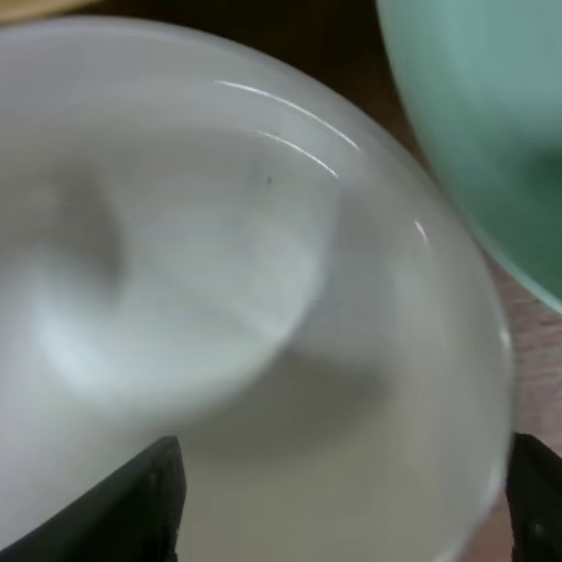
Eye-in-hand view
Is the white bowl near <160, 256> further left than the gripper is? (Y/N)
Y
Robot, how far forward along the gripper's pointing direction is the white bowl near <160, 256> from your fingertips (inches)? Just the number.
1.6
